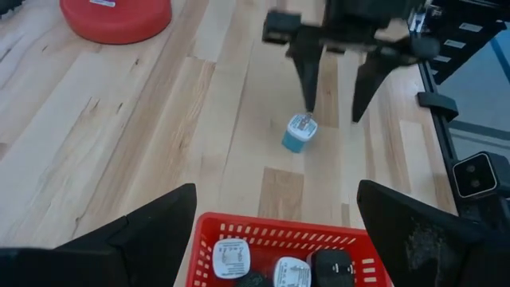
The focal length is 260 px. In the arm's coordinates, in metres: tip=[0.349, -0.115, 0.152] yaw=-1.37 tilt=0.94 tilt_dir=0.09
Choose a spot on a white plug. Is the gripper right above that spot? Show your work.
White plug: pixel (231, 251)
Where the gripper would land: (248, 251)
Offset right in the picture ≈ -0.013 m
Offset up in the picture ≈ 0.000 m
Picture right, in the arm's axes = (cos(yaw), sin(yaw)) = (cos(-1.37), sin(-1.37)) = (0.199, -0.980)
Picture up, in the arm's axes = (-sin(yaw), cos(yaw)) = (0.980, 0.199)
Move = offset right × picture right + offset up × picture up = -0.013 × (0.199, -0.980) + 0.000 × (0.980, 0.199) = (-0.003, 0.013) m
New position = tip + move = (0.349, -0.115) + (-0.003, 0.013) = (0.346, -0.102) m
Length of the move = √((-0.003)² + 0.013²) = 0.013 m
Lined up (within 0.02 m)? 0.013 < 0.02, so yes
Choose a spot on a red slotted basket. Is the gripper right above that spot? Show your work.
Red slotted basket: pixel (279, 238)
Where the gripper would land: (248, 251)
Offset right in the picture ≈ 0.028 m
Offset up in the picture ≈ 0.012 m
Picture right, in the arm's axes = (cos(yaw), sin(yaw)) = (cos(-1.37), sin(-1.37)) = (0.199, -0.980)
Picture up, in the arm's axes = (-sin(yaw), cos(yaw)) = (0.980, 0.199)
Move = offset right × picture right + offset up × picture up = 0.028 × (0.199, -0.980) + 0.012 × (0.980, 0.199) = (0.017, -0.025) m
New position = tip + move = (0.349, -0.115) + (0.017, -0.025) = (0.366, -0.140) m
Length of the move = √(0.017² + (-0.025)²) = 0.030 m
Lined up (within 0.02 m)? 0.030 ≥ 0.02, so no
